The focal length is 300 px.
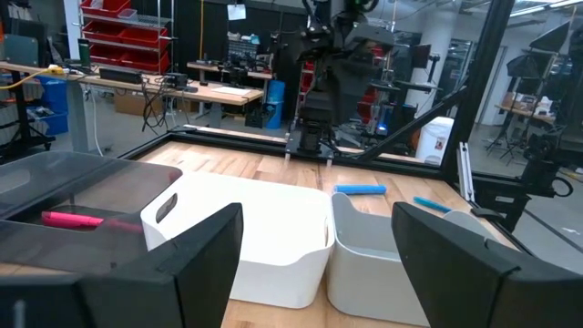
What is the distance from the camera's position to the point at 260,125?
9.791ft

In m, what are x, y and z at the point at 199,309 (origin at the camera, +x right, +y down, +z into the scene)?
(-0.022, 0.033, 0.068)

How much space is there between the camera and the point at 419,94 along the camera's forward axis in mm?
3760

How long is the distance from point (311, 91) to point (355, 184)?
0.787 feet

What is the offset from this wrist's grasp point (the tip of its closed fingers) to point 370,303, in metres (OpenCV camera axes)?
(0.068, 0.122, 0.192)

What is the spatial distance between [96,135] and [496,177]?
3.16 meters

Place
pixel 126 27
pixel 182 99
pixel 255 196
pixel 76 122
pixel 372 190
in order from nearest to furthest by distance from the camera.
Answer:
pixel 255 196 → pixel 372 190 → pixel 182 99 → pixel 76 122 → pixel 126 27

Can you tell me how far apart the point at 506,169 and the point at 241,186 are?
3.29 m

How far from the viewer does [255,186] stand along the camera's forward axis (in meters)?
0.39

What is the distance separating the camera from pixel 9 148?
2.23 meters

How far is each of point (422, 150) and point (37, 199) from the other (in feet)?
11.30

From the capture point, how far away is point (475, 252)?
0.220 feet

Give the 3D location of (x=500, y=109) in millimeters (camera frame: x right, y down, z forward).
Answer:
(2550, -704, 3606)

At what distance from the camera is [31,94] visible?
8.192ft

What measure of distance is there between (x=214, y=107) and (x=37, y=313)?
91.20 inches

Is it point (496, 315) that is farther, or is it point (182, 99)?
point (182, 99)

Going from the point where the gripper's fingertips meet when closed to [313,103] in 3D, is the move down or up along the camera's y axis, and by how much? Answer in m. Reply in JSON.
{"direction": "up", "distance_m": 0.171}

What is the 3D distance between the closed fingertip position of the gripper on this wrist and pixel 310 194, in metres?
0.27

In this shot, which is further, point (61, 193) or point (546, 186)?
point (546, 186)

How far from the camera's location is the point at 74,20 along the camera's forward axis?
10.704 feet

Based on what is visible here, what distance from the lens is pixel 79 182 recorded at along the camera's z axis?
0.43 meters

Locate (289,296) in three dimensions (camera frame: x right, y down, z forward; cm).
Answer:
(-0.5, 13.1, 29.7)

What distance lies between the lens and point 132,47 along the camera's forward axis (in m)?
3.32

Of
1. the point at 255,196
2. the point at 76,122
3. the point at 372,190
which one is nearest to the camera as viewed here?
the point at 255,196

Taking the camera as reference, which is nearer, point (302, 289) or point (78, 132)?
point (302, 289)

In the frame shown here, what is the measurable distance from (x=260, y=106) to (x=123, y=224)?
2.81 m

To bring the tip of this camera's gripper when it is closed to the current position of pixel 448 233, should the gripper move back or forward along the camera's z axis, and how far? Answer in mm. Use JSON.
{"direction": "back", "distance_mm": 31}
